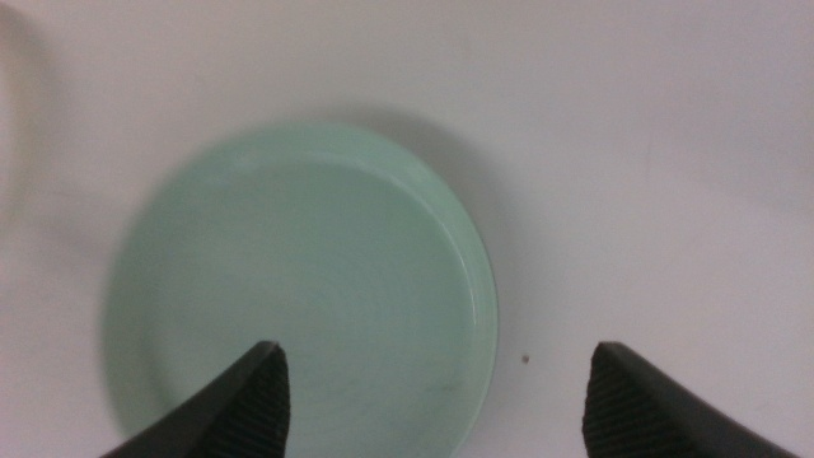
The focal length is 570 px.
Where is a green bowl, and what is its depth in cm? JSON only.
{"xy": [299, 293], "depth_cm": 29.1}
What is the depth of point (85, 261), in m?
0.326
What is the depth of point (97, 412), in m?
0.305
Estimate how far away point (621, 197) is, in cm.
27.8
